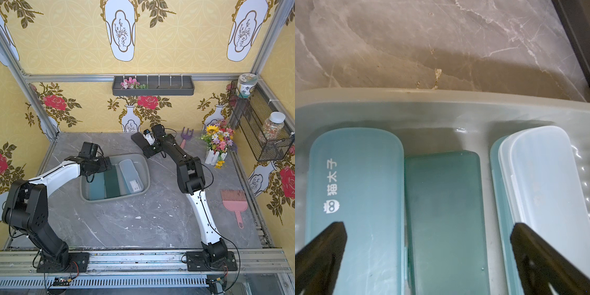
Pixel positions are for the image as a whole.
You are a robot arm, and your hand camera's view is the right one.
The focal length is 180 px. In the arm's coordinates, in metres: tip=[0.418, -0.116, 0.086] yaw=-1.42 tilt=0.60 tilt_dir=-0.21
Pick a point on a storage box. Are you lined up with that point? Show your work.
Storage box: pixel (417, 96)
Spot straight below the gripper: (409, 202)
Error right in the picture ≈ -0.002 m
Error up in the picture ≈ 0.076 m
Picture right, in the arm's axes = (cos(yaw), sin(yaw)) = (cos(-1.42), sin(-1.42)) = (0.150, -0.989)
Picture up, in the arm's axes = (-sin(yaw), cos(yaw)) = (0.989, 0.150)
Move = error right * picture right + error up * picture up = -0.002 * (0.150, -0.989) + 0.076 * (0.989, 0.150) = (0.075, 0.013) m
New position = tip + move = (0.418, -0.116) + (0.075, 0.013) = (0.493, -0.103) m
Length of the move = sqrt(0.075^2 + 0.013^2) = 0.076 m
Lined up (within 0.02 m)? 0.076 >= 0.02, so no
